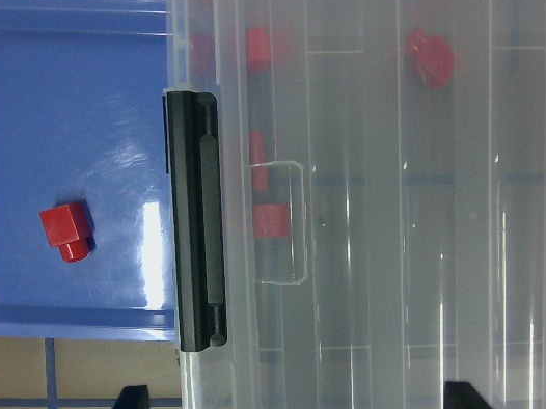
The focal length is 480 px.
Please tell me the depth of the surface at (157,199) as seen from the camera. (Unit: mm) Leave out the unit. 479
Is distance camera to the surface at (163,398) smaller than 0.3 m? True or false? False
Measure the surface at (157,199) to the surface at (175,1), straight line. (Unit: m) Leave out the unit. 0.216
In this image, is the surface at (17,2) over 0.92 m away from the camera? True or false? False
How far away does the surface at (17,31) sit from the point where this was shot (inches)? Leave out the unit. 18.2
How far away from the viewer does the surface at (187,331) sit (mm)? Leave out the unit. 312
